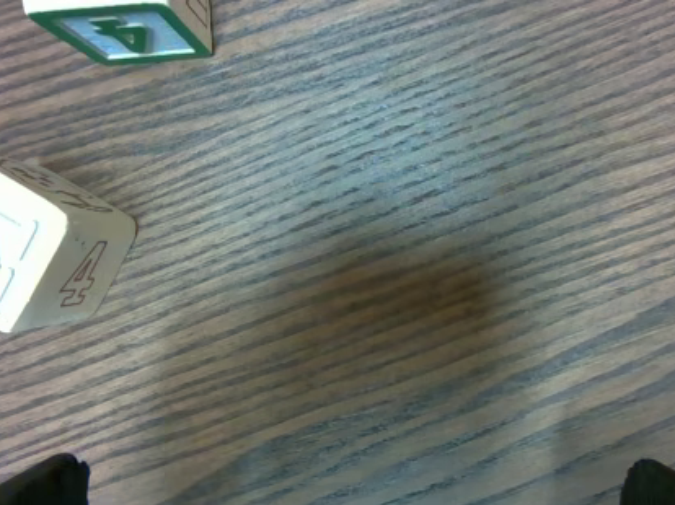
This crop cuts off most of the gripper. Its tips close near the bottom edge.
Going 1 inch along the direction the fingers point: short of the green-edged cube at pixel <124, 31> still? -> yes
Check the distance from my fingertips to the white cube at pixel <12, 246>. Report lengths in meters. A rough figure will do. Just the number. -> 0.09
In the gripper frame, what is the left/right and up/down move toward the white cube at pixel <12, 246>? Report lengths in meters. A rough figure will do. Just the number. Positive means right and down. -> [-0.07, -0.03]
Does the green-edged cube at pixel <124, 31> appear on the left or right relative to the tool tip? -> left
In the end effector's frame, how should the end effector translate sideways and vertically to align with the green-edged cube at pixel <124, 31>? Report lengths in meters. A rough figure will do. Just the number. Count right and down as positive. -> [-0.05, -0.08]
